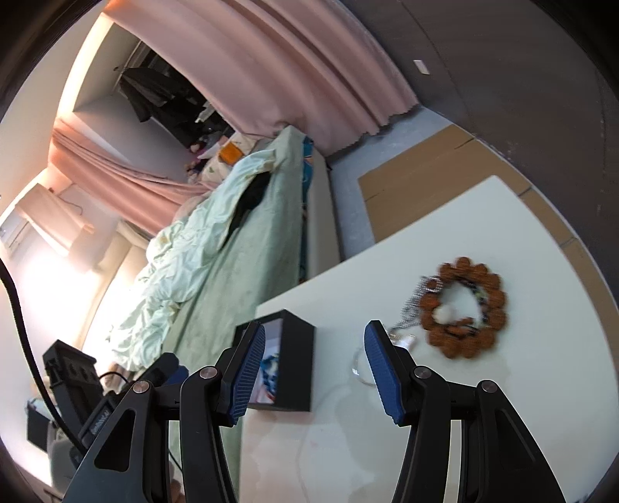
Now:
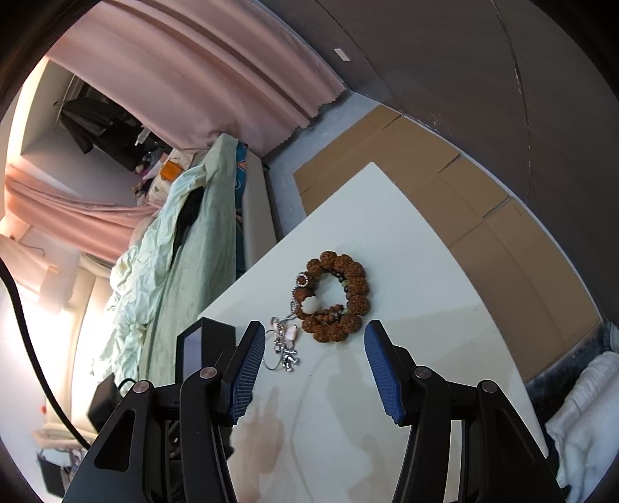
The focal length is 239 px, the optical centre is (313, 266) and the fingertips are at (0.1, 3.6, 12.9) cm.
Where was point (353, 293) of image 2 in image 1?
[494, 306]
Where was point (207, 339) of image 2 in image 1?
[288, 336]
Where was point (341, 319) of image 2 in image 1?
[479, 333]
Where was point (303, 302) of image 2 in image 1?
[437, 310]
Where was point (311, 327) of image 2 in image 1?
[442, 339]
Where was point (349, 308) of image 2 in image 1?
[489, 323]
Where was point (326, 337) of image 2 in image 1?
[458, 353]
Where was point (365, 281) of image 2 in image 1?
[504, 295]
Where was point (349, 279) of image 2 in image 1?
[487, 291]
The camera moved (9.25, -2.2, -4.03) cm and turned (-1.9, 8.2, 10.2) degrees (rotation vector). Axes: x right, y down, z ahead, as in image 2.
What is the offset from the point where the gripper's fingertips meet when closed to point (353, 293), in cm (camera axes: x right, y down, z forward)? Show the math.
Same point in image 1: (494, 306)
Lens distortion: too large to triangulate
Estimated depth ≈ 21.1 cm
Right of the camera = (x − centre x) × depth ÷ focal length = (353 − 313) × 21.1 ÷ 239 = 3.5 cm
Down from the camera = (y − centre y) × depth ÷ focal length = (293 − 266) × 21.1 ÷ 239 = 2.4 cm
From the fingertips = (right, down, depth) − fingertips = (3.5, 2.4, 21.1) − (0.1, 3.6, 12.9) = (3.4, -1.2, 8.2) cm
Between the fingers? no
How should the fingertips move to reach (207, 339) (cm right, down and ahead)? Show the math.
Same point in image 1: (288, 336)
Lens distortion: too large to triangulate
Estimated depth ≈ 29.2 cm
Right of the camera ≈ -14.3 cm
Down from the camera ≈ 9.9 cm
From the fingertips = (right, down, depth) − fingertips = (-14.3, 9.9, 29.2) − (0.1, 3.6, 12.9) = (-14.4, 6.3, 16.3) cm
Between the fingers? no
